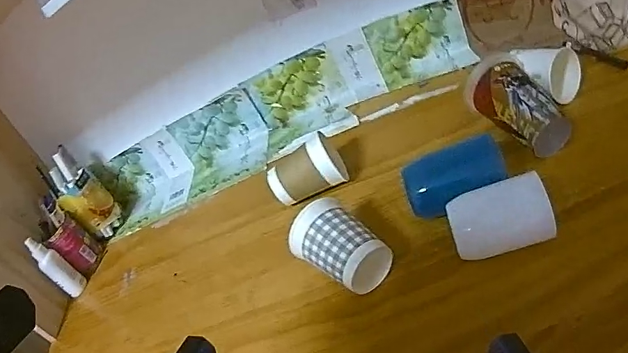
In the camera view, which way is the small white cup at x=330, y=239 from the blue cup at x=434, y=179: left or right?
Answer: left
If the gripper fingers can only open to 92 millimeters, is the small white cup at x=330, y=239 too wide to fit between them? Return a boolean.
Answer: false
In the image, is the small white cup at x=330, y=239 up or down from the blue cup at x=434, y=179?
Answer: down
